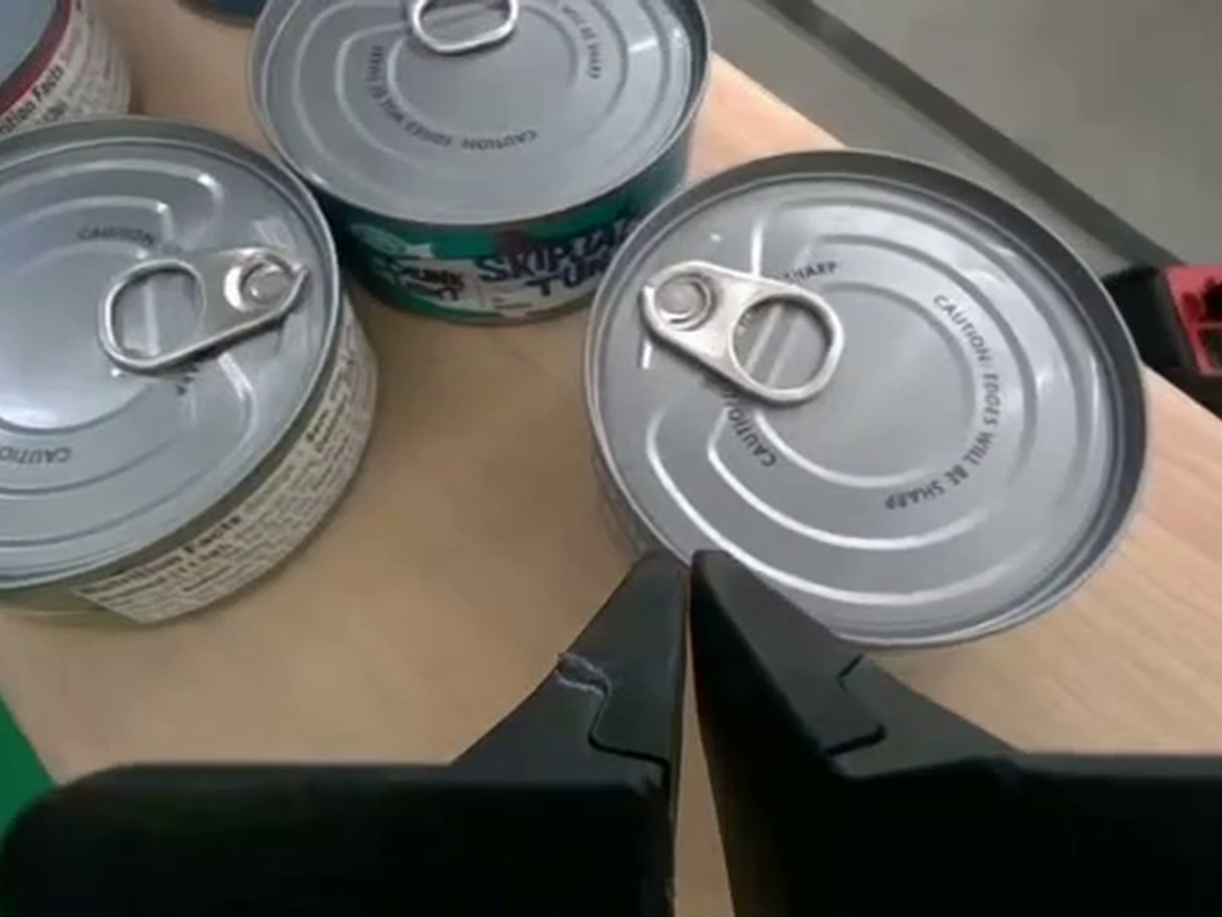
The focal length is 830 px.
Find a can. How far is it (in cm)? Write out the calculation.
Position in the image: (866, 393)
Edge pixels: (608, 275), (1131, 510)
Size in pixels = √((1131 − 608)² + (510 − 275)²) = 573 px
Physical size ≈ 8.1 cm
Distance = focal length × physical size ÷ size in pixels = 830 × 8.1 ÷ 573 = 11.7 cm
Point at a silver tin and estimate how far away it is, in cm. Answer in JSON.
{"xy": [92, 357], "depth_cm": 12.5}
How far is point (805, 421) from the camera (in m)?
0.119
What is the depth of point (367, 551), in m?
0.145
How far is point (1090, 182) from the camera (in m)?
1.428
